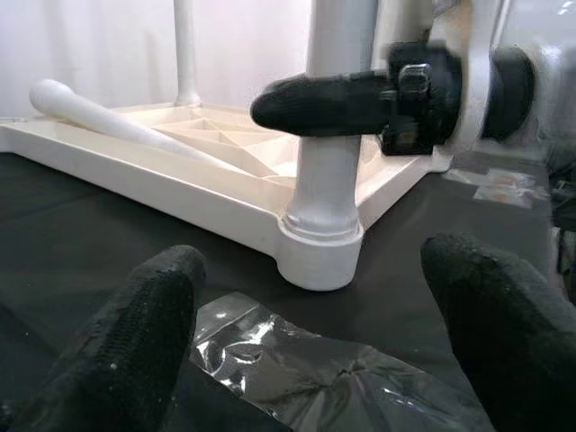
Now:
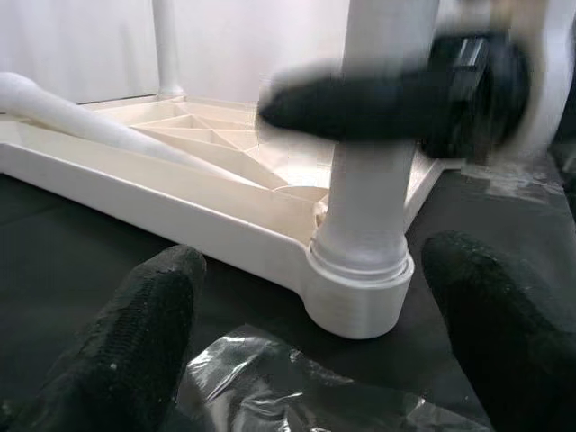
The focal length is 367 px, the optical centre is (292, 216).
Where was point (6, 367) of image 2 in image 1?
[43, 312]
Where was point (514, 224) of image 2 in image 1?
[494, 225]
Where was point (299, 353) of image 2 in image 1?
[277, 314]
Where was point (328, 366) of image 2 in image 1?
[300, 325]
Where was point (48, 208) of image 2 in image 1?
[76, 197]
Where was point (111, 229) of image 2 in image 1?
[128, 216]
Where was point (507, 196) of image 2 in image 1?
[494, 201]
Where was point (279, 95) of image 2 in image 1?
[260, 100]
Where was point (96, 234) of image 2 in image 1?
[116, 219]
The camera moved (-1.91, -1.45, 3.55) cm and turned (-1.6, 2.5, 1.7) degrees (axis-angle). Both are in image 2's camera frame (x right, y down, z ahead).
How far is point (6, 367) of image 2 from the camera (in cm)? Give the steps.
Match in image 1: (43, 312)
Lens distortion: small
Corrected for the turn = (43, 312) rotated by (1.6, -2.5, -1.7) degrees = (24, 312)
Parallax in y = 312 - 367 = -55 px
Pixels from centre = 312 - 216 = 96 px
Depth = (focal length * move down - pixels from centre * move ahead) / parallax = (367 * (-1.45) - 96 * 3.55) / (-55) = (-532.15 - 340.8) / (-55) = -872.95 / (-55) = 15.9 cm
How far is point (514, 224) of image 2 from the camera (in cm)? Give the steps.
Match in image 1: (494, 225)
Lens distortion: small
Corrected for the turn = (494, 225) rotated by (1.6, -2.5, -1.7) degrees = (474, 209)
Parallax in x = 474 - 514 = -40 px
Pixels from centre = 474 - 292 = 182 px
Depth = (focal length * move right - pixels from centre * move ahead) / parallax = (367 * (-1.91) - 182 * 3.55) / (-40) = (-700.97 - 646.1) / (-40) = -1347.07 / (-40) = 33.7 cm
